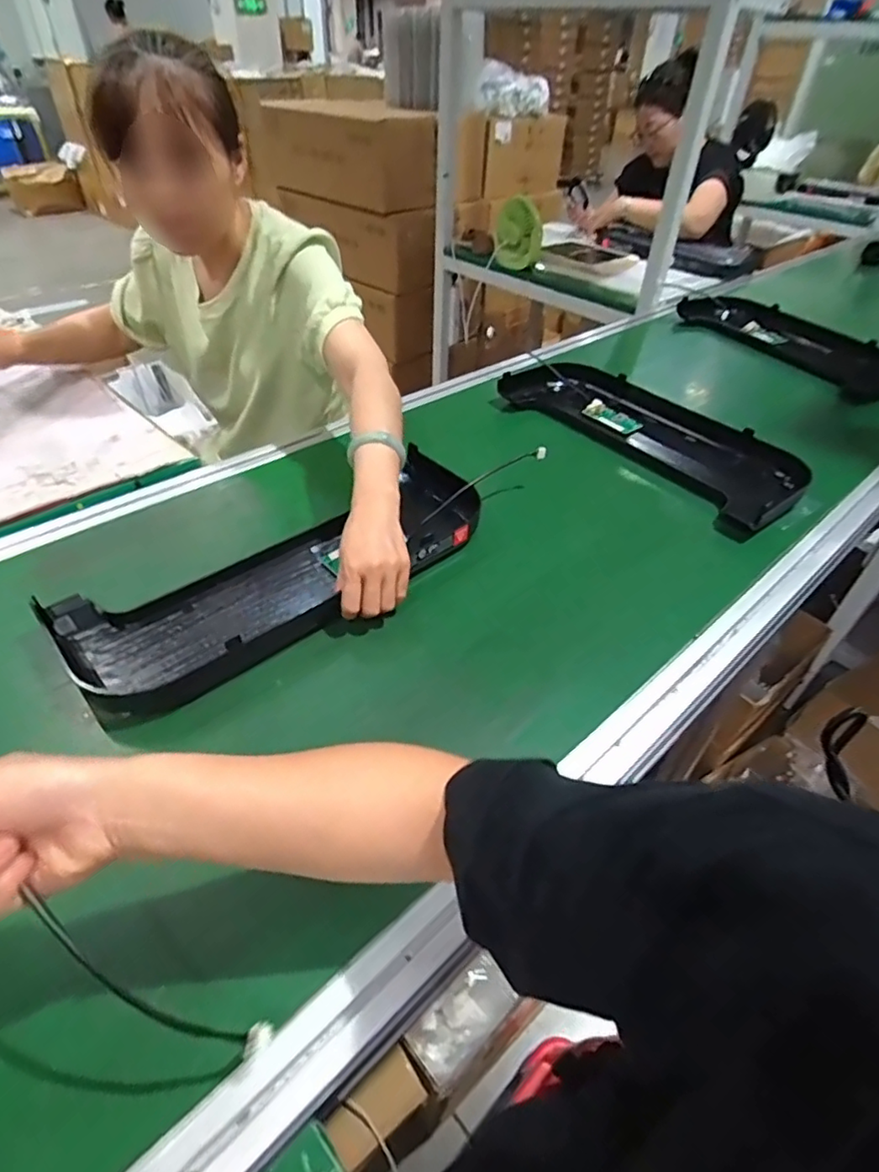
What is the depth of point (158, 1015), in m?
0.311
